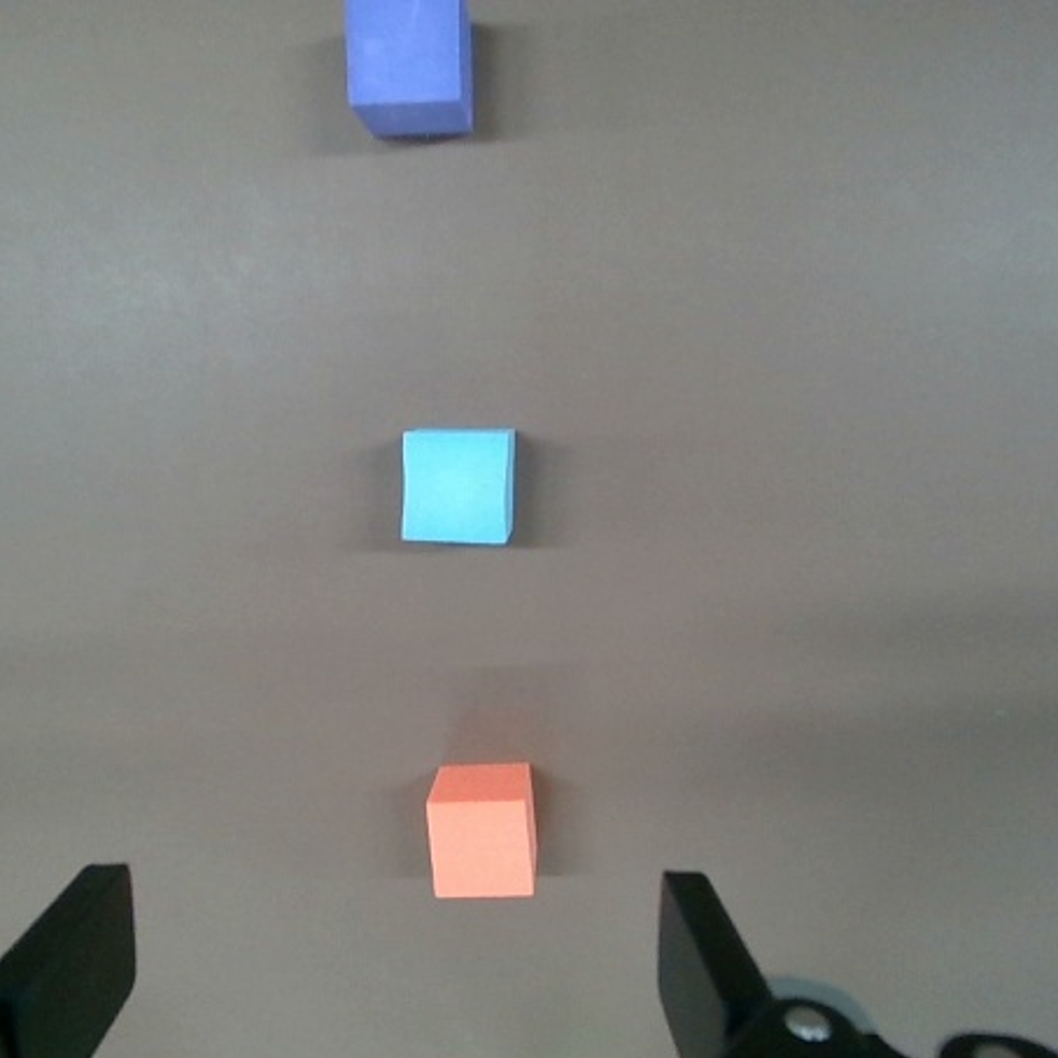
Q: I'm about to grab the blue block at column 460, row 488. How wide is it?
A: I'd say 6 cm.
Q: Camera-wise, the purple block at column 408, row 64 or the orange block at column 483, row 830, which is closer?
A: That's the purple block.
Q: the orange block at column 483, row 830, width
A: Best guess: 7 cm.
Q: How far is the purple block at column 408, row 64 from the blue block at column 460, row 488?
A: The distance is about 22 cm.
